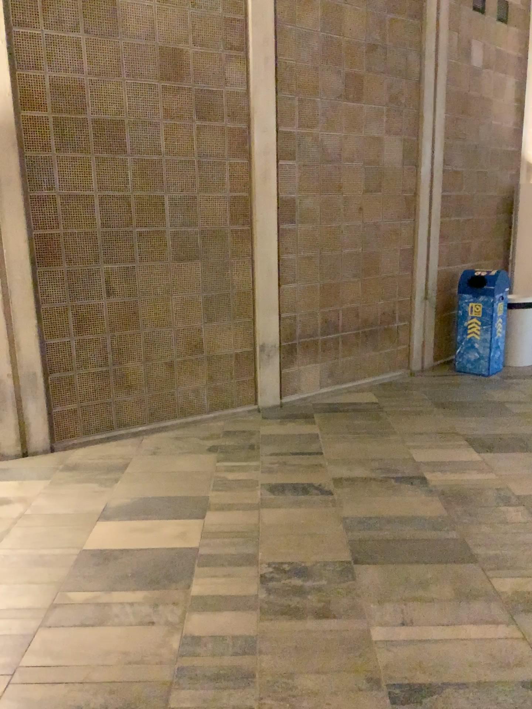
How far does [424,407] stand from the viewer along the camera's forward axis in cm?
499

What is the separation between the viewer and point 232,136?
4.55 metres

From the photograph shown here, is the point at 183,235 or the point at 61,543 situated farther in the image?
the point at 183,235

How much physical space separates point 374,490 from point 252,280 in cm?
207

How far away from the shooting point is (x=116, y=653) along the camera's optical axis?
2268 mm

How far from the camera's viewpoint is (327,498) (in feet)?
11.5

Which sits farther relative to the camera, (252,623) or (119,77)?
(119,77)

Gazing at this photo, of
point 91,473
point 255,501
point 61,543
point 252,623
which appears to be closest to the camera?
point 252,623

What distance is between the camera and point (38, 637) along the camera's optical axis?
7.77ft

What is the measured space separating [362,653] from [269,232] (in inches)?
132

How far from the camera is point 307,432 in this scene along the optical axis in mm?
4555

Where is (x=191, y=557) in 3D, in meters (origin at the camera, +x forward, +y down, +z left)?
(2.92, 1.04, 0.37)

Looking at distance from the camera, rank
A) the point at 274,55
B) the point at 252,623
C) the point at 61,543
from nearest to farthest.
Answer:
the point at 252,623, the point at 61,543, the point at 274,55

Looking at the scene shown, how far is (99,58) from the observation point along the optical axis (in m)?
3.97

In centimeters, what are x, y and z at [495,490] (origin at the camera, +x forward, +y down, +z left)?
(351, 86, -138)

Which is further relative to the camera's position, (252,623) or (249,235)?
(249,235)

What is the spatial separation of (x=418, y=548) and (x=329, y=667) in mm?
943

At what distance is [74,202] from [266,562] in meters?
2.72

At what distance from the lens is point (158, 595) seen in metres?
2.62

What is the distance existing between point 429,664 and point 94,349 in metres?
3.08

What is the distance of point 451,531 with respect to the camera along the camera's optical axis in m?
3.08

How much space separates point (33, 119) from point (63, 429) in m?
2.16

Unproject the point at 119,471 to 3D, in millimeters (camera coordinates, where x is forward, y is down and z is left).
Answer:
(3922, 829, 972)
